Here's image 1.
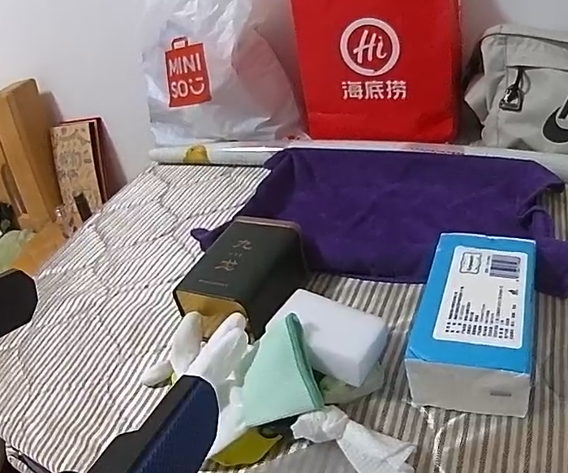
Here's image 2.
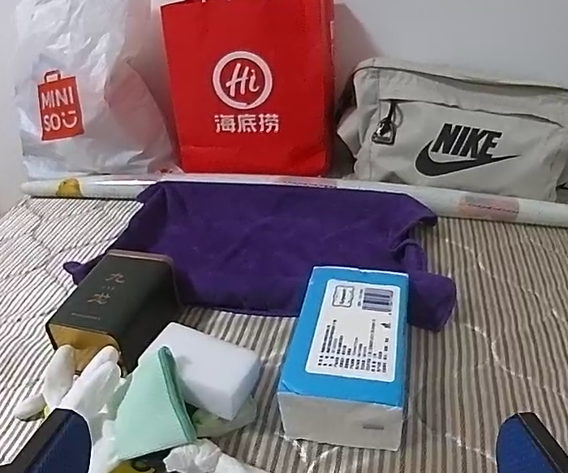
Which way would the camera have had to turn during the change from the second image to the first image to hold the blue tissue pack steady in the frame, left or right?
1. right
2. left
1
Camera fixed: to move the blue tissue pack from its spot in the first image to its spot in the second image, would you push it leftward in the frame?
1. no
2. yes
2
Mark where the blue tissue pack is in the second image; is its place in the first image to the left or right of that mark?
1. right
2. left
1
